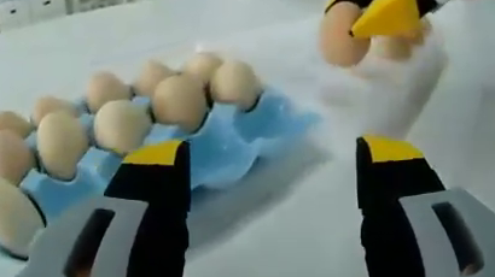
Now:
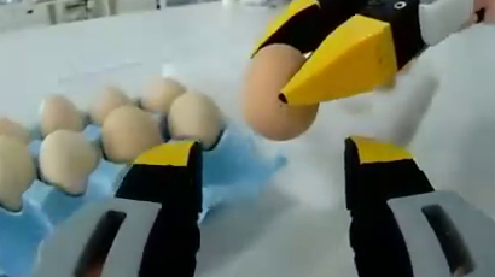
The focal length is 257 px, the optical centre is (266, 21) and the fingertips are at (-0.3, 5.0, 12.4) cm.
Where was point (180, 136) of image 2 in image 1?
[223, 100]
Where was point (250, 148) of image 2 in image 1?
[284, 109]
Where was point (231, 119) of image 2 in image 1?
[267, 84]
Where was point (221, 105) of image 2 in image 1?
[257, 72]
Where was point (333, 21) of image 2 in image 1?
out of view
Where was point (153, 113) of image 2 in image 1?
[197, 82]
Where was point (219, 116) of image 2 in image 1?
[256, 82]
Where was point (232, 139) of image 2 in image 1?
[268, 101]
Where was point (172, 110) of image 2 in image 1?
[213, 78]
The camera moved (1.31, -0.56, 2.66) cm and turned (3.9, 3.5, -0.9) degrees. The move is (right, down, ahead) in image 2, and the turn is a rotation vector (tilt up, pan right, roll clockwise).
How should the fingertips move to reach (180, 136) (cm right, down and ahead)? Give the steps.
In image 1: (223, 100)
Lens distortion: too large to triangulate
Depth by eye ≈ 15.3 cm
Right of the camera ≈ -5.8 cm
Down from the camera ≈ 7.7 cm
From the fingertips = (right, down, depth) − fingertips = (-5.8, 7.7, 15.3) − (-0.3, 5.0, 12.4) = (-5.5, 2.7, 2.9) cm
Between the fingers? no
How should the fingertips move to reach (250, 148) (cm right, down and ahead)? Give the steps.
In image 1: (284, 109)
Lens distortion: too large to triangulate
Depth by eye ≈ 15.4 cm
Right of the camera ≈ -1.1 cm
Down from the camera ≈ 8.4 cm
From the fingertips = (right, down, depth) − fingertips = (-1.1, 8.4, 15.4) − (-0.3, 5.0, 12.4) = (-0.8, 3.4, 3.0) cm
Between the fingers? no
